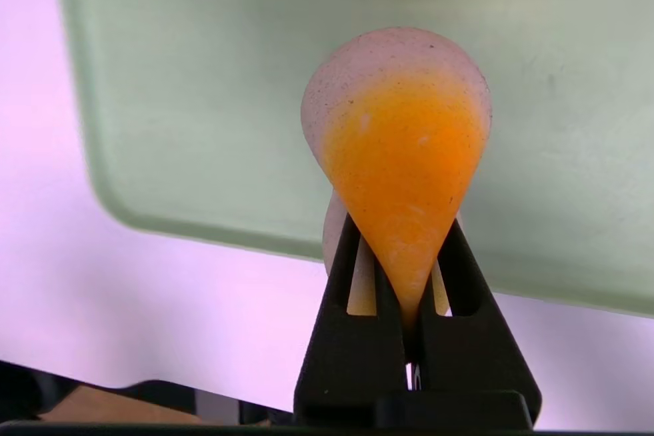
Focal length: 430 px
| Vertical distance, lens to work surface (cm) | 23.8 |
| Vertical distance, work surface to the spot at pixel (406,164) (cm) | 15.7 |
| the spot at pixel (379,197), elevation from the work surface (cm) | 15.9 |
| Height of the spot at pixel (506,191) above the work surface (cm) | 0.0 |
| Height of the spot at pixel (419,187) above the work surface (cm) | 15.7 |
